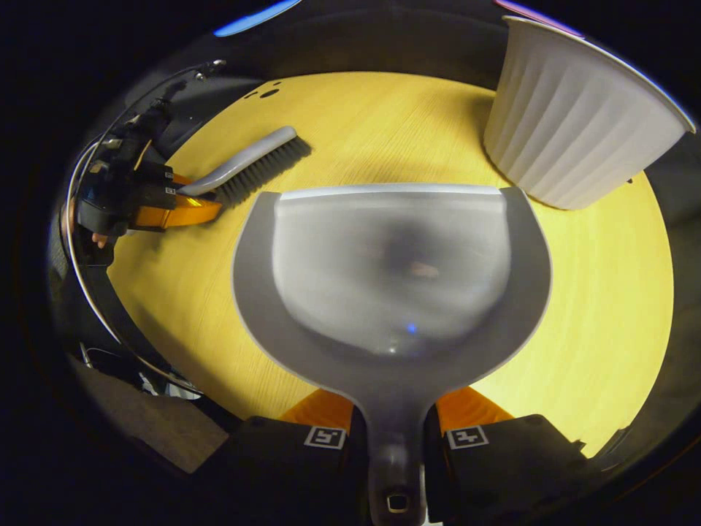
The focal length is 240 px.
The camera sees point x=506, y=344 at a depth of 99 millimeters.
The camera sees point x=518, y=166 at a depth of 183 millimeters.
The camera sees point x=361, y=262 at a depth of 166 millimeters.
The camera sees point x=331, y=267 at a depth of 169 millimeters.
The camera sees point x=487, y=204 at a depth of 153 millimeters.
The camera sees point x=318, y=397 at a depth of 103 millimeters.
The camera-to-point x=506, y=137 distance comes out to 170 millimeters.
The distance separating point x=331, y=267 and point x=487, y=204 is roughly 132 millimeters.
